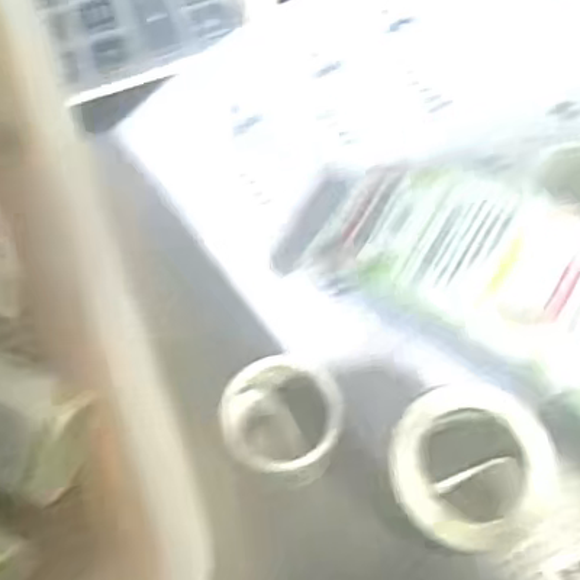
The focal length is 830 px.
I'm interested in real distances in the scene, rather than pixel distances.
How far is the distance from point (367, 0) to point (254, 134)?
9.0 centimetres

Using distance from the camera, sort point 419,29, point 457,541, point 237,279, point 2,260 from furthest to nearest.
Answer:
point 419,29 > point 237,279 > point 2,260 > point 457,541

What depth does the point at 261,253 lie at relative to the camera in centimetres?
34.9

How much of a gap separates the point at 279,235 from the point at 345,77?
82 mm

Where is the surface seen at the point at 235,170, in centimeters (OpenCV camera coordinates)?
(-2.4, -5.2, 35.9)

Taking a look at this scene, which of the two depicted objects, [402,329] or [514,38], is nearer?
[402,329]

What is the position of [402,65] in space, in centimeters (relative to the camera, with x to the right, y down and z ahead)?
(5.2, -10.3, 37.6)

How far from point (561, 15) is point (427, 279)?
19.1cm

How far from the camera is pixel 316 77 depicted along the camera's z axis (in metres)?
0.37

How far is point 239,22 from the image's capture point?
1.234 feet

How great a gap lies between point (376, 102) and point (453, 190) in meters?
0.10

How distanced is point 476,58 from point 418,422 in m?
0.19

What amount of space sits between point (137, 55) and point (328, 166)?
10.1cm

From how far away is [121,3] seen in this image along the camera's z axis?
0.38 metres

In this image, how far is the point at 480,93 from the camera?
14.71 inches

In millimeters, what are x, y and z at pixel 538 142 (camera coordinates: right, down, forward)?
(111, -66, 366)

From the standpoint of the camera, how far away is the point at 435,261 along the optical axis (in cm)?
27.1

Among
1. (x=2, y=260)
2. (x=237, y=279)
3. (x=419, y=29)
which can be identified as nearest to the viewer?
(x=2, y=260)

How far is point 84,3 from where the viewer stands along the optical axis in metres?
0.38

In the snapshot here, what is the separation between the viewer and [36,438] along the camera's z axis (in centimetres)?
28.8

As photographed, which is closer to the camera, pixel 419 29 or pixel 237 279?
pixel 237 279

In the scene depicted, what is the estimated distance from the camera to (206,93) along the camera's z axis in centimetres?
36.5

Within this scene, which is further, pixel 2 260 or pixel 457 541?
pixel 2 260
